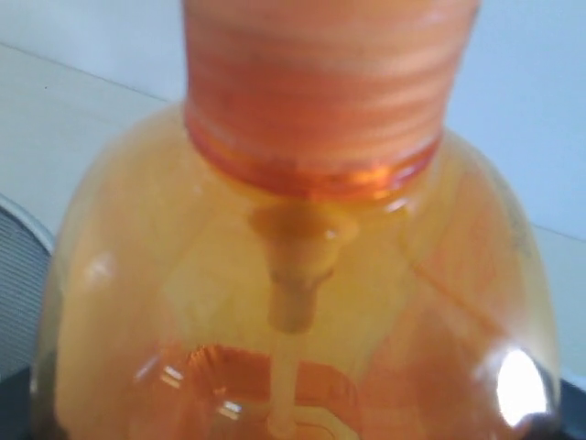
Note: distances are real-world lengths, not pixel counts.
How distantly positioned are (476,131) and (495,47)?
0.075 m

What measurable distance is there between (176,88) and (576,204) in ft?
1.246

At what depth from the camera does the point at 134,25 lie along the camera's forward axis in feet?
1.243

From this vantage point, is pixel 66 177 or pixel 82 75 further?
pixel 82 75

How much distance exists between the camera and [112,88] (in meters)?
0.419

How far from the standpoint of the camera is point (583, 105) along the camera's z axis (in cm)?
34.8

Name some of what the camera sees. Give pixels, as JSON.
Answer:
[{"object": "translucent orange bottle", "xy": [293, 276]}]

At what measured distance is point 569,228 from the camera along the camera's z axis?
1.430 feet

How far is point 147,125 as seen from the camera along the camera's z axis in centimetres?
39.0

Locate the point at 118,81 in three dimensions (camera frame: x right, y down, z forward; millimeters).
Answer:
(-161, -111, 424)

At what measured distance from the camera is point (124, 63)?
1.340 feet

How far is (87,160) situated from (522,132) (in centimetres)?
34.7

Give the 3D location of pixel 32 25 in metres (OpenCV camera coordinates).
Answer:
(-0.227, -0.153, 0.399)

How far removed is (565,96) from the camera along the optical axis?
0.347 m

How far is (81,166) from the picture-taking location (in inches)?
13.38

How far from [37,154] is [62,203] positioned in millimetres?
54

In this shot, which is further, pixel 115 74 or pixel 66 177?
pixel 115 74
